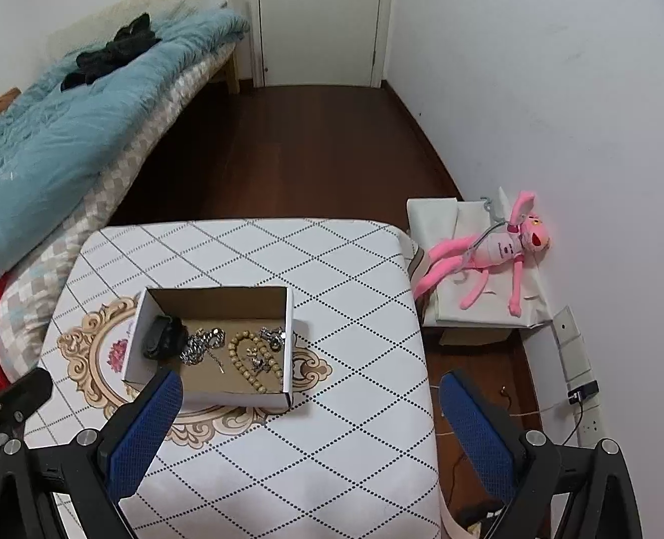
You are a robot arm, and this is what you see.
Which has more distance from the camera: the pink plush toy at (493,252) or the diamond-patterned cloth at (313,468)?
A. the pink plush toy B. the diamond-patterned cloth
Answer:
A
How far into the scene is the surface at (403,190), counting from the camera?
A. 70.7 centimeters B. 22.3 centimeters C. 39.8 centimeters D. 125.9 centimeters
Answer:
D
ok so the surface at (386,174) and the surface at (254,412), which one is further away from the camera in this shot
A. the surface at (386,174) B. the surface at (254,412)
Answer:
A
